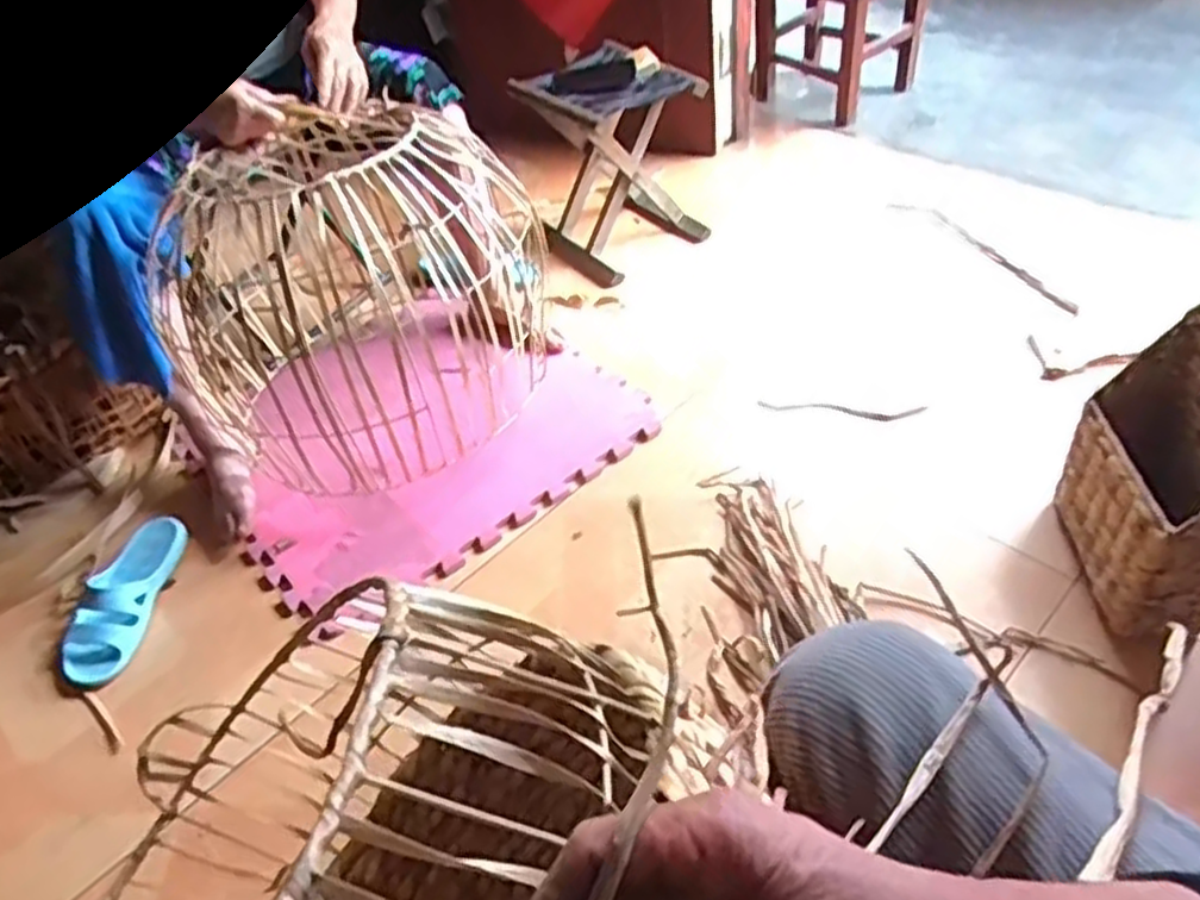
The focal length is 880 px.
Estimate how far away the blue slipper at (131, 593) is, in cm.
119.0
